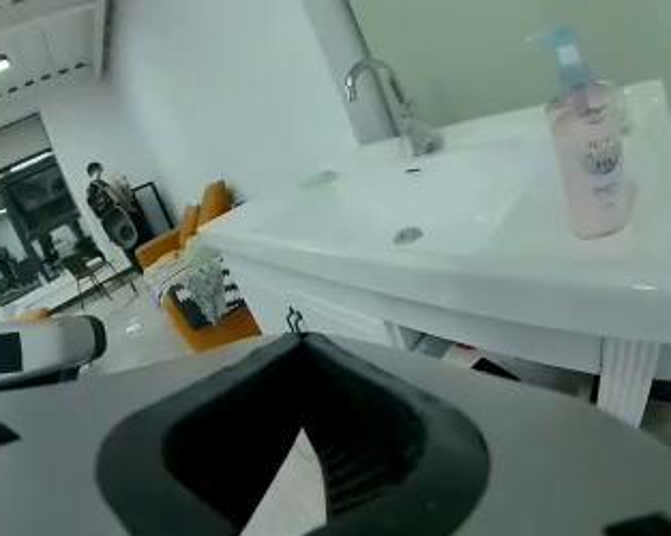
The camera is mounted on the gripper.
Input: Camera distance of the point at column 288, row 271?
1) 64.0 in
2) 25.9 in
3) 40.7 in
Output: 2)
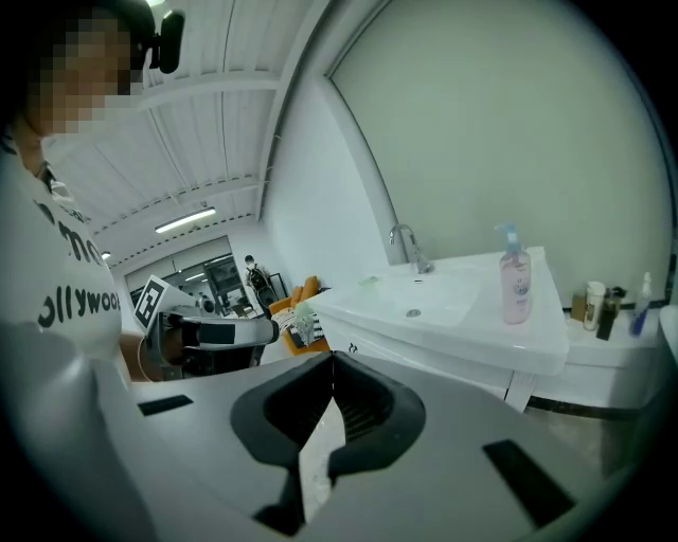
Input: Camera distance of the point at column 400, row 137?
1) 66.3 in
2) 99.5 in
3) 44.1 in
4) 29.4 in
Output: 4)
